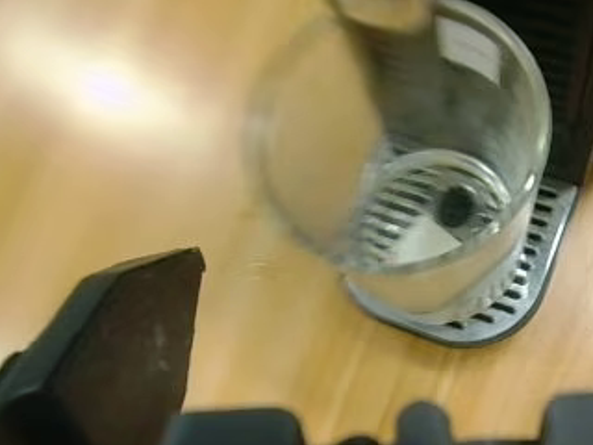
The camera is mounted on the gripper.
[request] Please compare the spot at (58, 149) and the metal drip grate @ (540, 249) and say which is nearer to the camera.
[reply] The metal drip grate @ (540, 249) sits closer.
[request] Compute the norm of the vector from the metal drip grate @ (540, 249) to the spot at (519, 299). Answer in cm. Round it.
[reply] Approximately 2 cm.
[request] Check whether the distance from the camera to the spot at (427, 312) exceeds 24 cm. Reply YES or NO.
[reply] NO
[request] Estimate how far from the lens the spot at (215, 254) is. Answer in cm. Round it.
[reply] 27 cm or so.
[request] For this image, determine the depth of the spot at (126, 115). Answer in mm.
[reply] Around 310 mm.
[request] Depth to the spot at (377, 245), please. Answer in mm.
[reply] Roughly 213 mm from the viewpoint.
